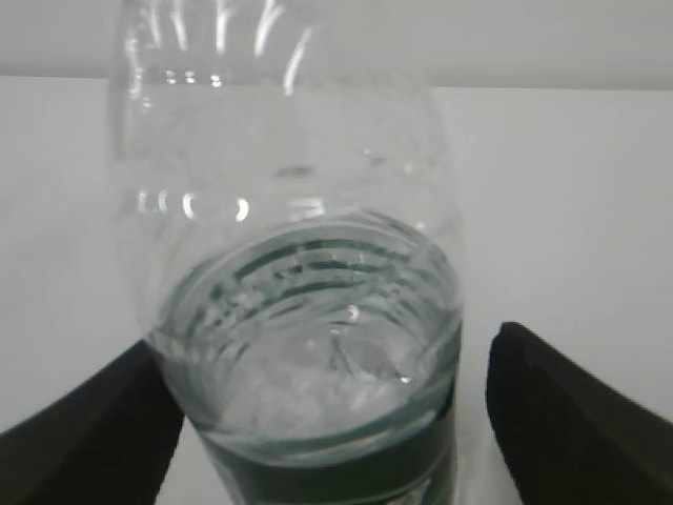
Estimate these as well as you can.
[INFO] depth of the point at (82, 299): 25.2 centimetres
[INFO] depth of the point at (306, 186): 30.3 centimetres
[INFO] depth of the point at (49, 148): 40.0 centimetres
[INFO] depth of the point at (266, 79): 40.6 centimetres
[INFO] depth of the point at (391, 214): 26.7 centimetres
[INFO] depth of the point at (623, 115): 31.2 centimetres
